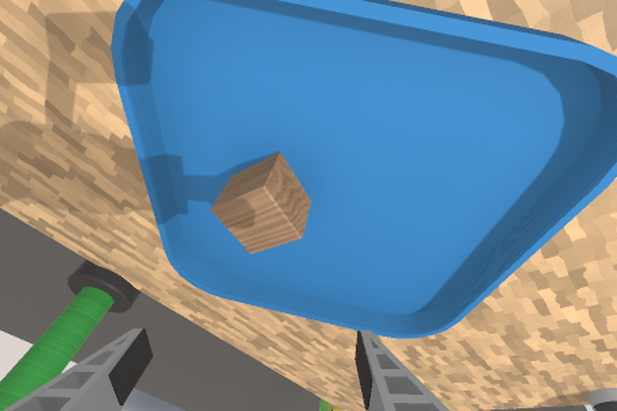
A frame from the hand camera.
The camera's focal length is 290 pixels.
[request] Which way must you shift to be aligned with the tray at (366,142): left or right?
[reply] Right!
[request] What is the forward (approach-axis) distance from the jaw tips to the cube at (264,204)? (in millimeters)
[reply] 107 millimeters in the pointing direction.
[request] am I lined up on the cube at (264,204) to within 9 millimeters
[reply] No.
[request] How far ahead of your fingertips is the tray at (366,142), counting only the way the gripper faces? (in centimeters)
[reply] 13.4 centimeters ahead.
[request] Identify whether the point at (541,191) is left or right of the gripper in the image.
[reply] Right, that's it.
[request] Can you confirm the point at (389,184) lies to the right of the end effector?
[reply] Yes.
